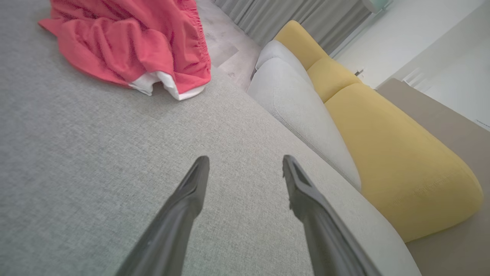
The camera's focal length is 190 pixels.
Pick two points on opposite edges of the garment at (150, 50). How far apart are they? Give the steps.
Real span: about 17.0 cm
Endpoints: (59, 50), (207, 50)
Apparent span = 207 - 59 = 148 px
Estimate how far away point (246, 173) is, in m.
0.230
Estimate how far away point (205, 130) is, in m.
0.231
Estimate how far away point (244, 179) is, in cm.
22.2
